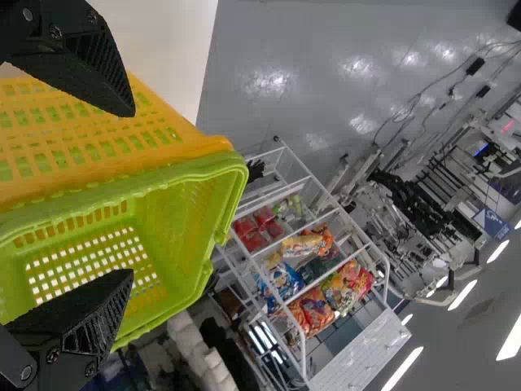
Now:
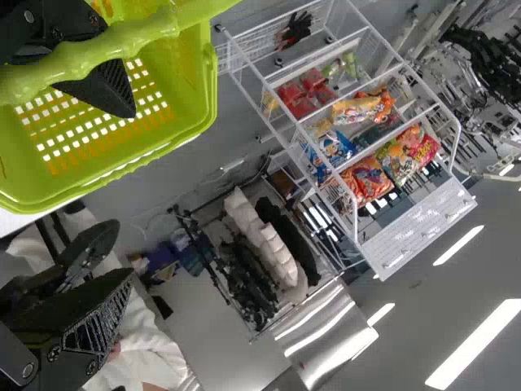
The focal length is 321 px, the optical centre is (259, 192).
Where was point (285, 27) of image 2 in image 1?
hidden
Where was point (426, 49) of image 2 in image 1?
[356, 186]
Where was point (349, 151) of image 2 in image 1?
[296, 282]
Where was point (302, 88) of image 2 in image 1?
[255, 223]
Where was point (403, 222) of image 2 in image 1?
[348, 353]
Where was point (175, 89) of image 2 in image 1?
[169, 272]
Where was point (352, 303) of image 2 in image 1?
out of view
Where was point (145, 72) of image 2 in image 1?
[144, 256]
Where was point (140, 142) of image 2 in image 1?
[135, 318]
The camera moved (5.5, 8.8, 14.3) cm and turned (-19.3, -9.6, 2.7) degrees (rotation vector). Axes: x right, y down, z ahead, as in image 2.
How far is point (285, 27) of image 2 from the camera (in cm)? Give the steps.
Match in image 1: hidden, so can't triangulate
Depth by eye ≈ 175.2 cm
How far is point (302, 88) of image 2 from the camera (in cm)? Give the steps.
Match in image 1: (255, 223)
Lens distortion: small
Corrected for the turn = (255, 223) rotated by (19.3, 9.6, -2.7) degrees = (309, 112)
Disparity in y = 112 − 88 = 24 px
Pixels from centre = 112 − 192 = -80 px
Depth = (focal length × move down − pixels from centre × move ahead) / disparity = (321 × 8.8 − (-80) × 14.3) / 24 = (2824.8 − (-1144)) / 24 = 3968.8 / 24 = 165.4 cm
